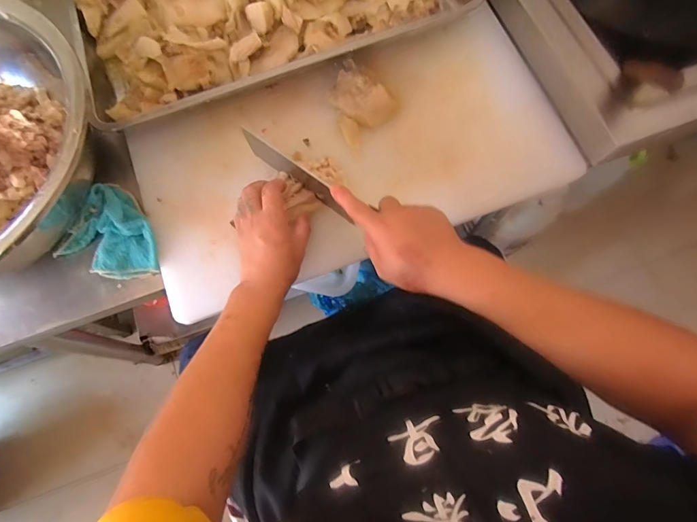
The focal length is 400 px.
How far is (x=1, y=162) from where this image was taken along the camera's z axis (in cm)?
50.7

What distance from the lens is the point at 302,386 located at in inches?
21.03

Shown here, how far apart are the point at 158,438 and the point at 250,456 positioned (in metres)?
0.197

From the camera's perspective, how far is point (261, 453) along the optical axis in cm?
48.5

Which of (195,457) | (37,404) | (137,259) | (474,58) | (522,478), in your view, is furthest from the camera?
(37,404)

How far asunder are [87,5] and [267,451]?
697mm

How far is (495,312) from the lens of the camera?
0.385 m

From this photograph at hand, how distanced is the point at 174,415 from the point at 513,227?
0.898 meters

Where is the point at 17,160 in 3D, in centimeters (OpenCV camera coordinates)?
(-44.1, -13.4, 51.9)

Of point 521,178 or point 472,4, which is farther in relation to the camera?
point 472,4

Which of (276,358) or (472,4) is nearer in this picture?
(276,358)

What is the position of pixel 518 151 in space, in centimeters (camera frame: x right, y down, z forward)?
(23.0, -14.9, 54.8)

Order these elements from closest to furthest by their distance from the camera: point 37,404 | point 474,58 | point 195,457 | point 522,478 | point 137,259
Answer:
point 522,478 → point 195,457 → point 137,259 → point 474,58 → point 37,404

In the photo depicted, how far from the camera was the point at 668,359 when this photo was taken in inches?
12.54

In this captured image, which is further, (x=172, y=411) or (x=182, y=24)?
(x=182, y=24)

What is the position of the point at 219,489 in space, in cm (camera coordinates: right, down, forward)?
(-10.7, 18.9, 32.6)

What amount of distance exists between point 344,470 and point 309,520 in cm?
4.0

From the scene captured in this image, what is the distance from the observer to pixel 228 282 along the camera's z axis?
1.748ft

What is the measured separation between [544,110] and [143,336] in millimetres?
1075

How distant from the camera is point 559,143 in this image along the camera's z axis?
1.844 feet

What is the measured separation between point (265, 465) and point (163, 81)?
533 mm

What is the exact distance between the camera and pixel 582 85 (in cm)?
55.6

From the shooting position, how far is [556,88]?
0.590 metres
